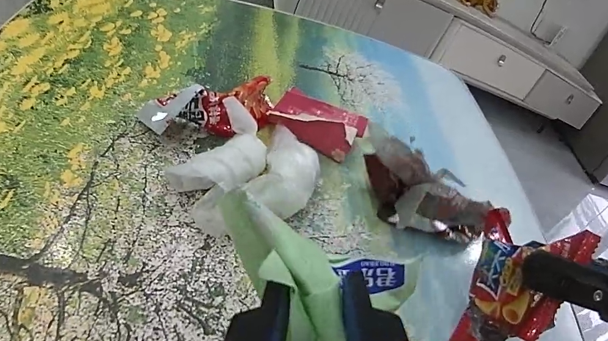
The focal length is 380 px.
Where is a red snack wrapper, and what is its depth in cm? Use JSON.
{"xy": [503, 310], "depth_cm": 17.5}
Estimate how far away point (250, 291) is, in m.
0.196
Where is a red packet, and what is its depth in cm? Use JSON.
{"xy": [330, 128], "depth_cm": 27.0}
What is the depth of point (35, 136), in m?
0.203
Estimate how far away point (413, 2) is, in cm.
122.4
